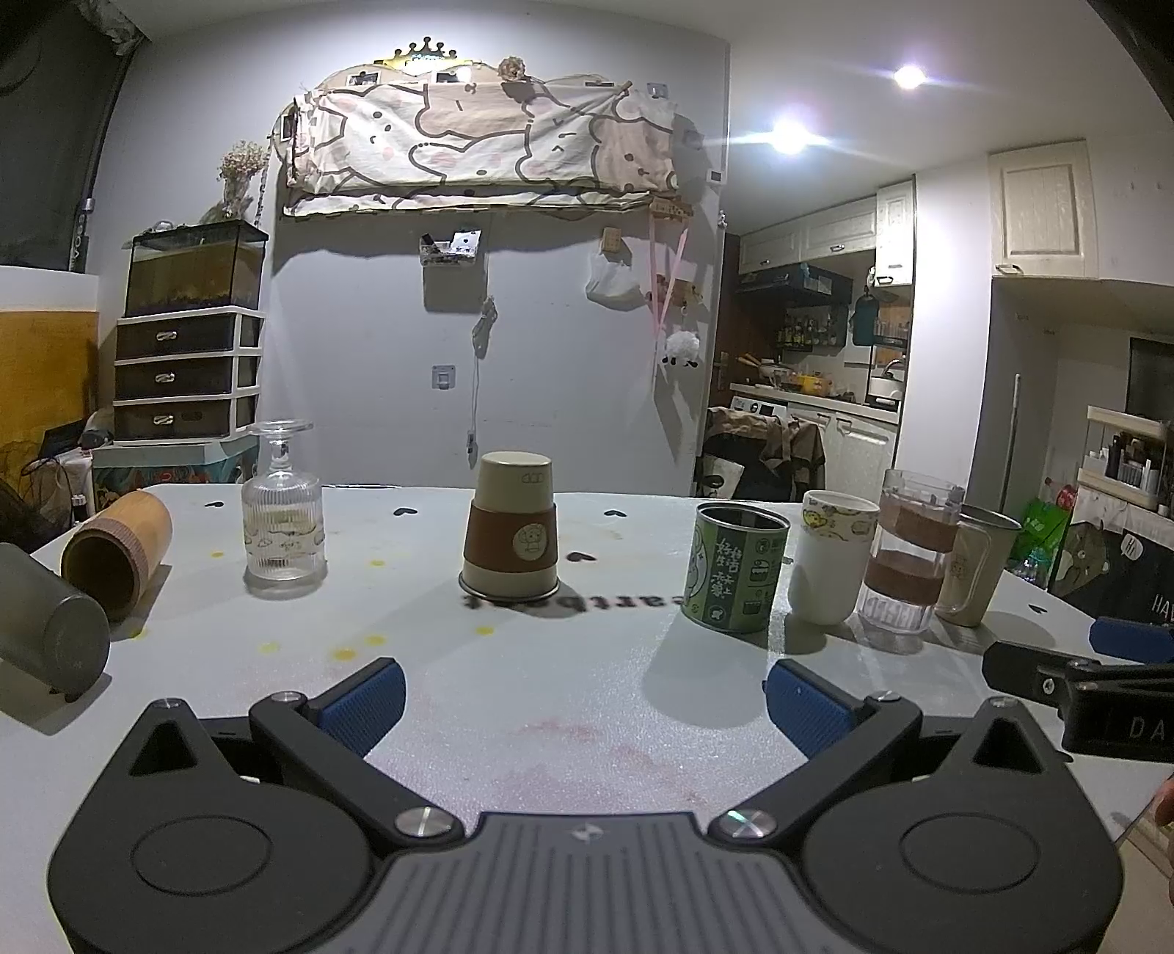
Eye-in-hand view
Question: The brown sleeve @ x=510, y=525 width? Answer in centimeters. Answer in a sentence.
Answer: That'd be about 4.3 centimeters.

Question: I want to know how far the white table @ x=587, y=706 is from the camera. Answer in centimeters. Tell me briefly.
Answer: Looks like 29.1 centimeters.

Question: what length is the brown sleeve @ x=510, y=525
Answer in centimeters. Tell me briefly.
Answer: Estimated 6.9 centimeters.

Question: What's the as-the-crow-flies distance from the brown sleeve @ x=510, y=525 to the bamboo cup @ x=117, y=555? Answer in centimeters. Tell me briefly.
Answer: Around 30.9 centimeters, point to point.

